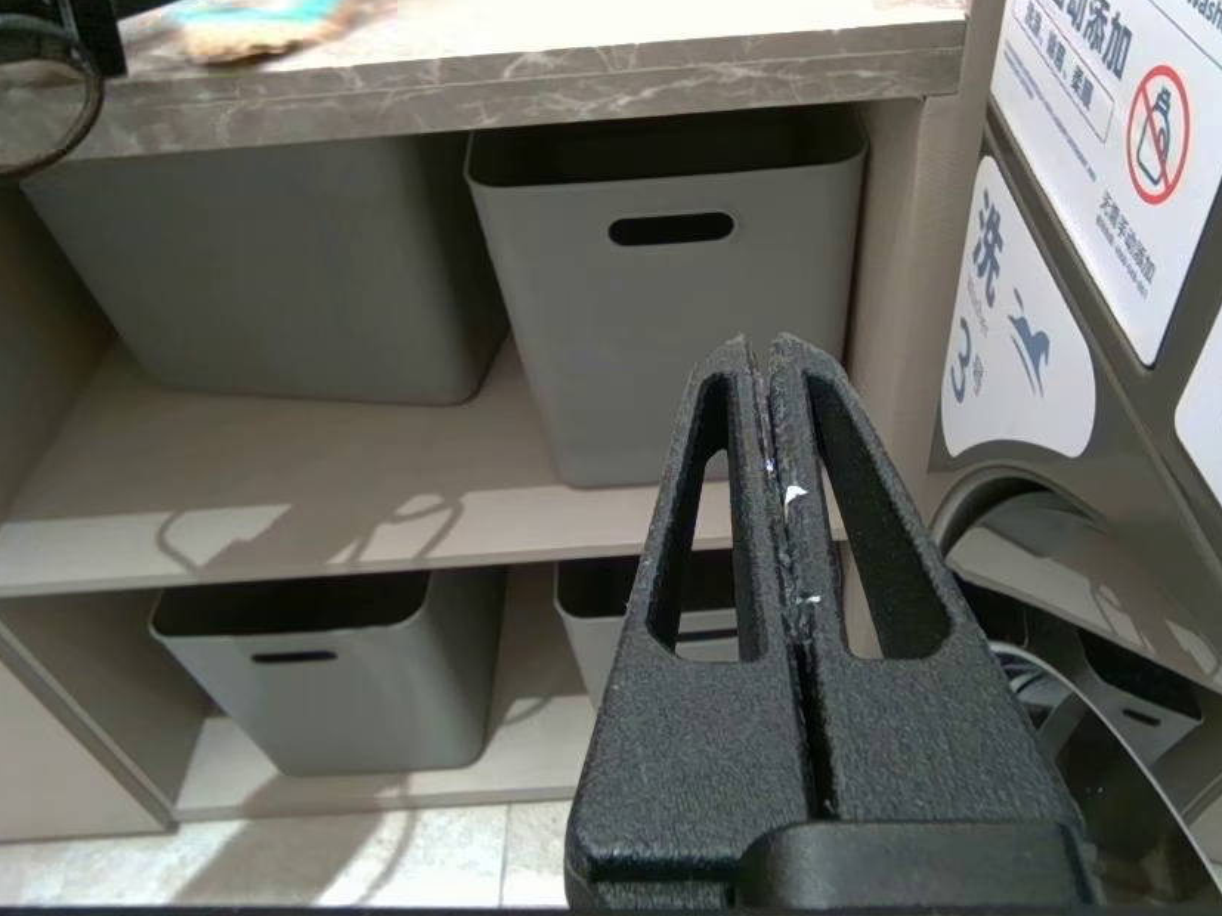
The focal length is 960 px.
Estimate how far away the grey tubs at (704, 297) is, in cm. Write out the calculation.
Real size ≈ 23.4 cm
Edge pixels: (507, 313), (852, 286)
Apparent size = √((852 − 507)² + (313 − 286)²) = 346 px
Distance = focal length × real size / apparent size = 960 × 23.4 / 346 = 64.9 cm
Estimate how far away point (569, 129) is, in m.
0.669
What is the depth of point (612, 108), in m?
0.446
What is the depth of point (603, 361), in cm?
68.3
